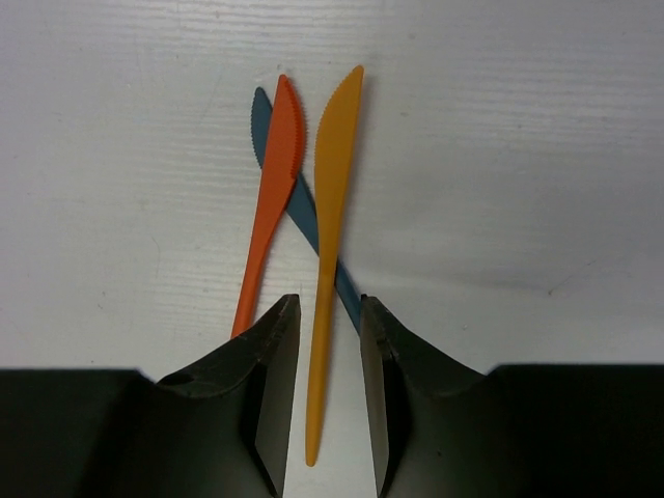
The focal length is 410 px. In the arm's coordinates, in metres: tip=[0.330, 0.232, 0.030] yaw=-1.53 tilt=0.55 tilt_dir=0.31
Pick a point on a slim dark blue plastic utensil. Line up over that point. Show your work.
Slim dark blue plastic utensil: at (301, 208)
Going straight down, the gripper lands at: (338, 279)
Gap right in the picture ≈ -0.015 m
Gap up in the picture ≈ 0.030 m
Picture right, in the arm's axes = (cos(yaw), sin(yaw)) = (cos(-1.53), sin(-1.53)) = (0.041, -0.999)
Picture up, in the arm's axes = (-sin(yaw), cos(yaw)) = (0.999, 0.041)
Move = gap right × picture right + gap up × picture up = -0.015 × (0.041, -0.999) + 0.030 × (0.999, 0.041) = (0.029, 0.016) m
Target = tip + move = (0.330, 0.232) + (0.029, 0.016) = (0.359, 0.248) m
Distance to move = √(0.029² + 0.016²) = 0.033 m
Lined up before the move (within 0.02 m)? 0.033 ≥ 0.02, so no
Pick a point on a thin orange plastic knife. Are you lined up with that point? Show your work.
Thin orange plastic knife: at (284, 150)
Going straight down, the gripper lands at: (338, 279)
Gap right in the picture ≈ -0.020 m
Gap up in the picture ≈ 0.052 m
Picture right, in the arm's axes = (cos(yaw), sin(yaw)) = (cos(-1.53), sin(-1.53)) = (0.041, -0.999)
Picture up, in the arm's axes = (-sin(yaw), cos(yaw)) = (0.999, 0.041)
Move = gap right × picture right + gap up × picture up = -0.020 × (0.041, -0.999) + 0.052 × (0.999, 0.041) = (0.051, 0.022) m
Target = tip + move = (0.330, 0.232) + (0.051, 0.022) = (0.381, 0.254) m
Distance to move = √(0.051² + 0.022²) = 0.056 m
Lined up (within 0.02 m)? 0.056 ≥ 0.02, so no
